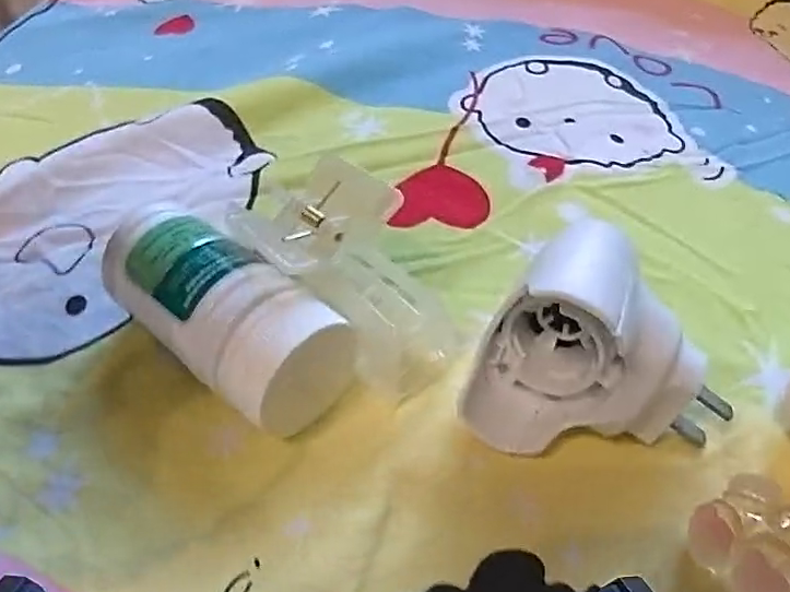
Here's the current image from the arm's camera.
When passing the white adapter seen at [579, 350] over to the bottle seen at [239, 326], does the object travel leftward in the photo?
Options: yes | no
yes
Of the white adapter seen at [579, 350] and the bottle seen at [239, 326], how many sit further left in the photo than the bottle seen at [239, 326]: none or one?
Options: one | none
none
